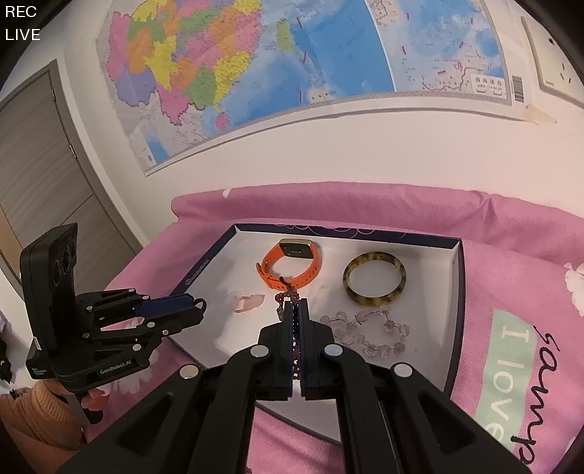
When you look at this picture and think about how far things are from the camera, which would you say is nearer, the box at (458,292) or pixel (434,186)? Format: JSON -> {"result": "box at (458,292)"}
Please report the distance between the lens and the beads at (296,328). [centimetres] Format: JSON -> {"result_cm": 9.9}
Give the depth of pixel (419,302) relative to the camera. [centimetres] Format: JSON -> {"result_cm": 17.0}
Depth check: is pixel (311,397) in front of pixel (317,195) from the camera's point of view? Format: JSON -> {"result": true}
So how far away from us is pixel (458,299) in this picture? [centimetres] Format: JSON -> {"result_cm": 13.8}
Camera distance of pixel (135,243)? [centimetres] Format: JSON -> {"result_cm": 123.7}
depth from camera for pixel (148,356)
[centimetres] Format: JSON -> {"result_cm": 12.3}
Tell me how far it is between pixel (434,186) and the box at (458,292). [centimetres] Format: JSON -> {"result_cm": 14.2}
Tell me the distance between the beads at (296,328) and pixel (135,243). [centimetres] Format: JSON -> {"result_cm": 156.4}
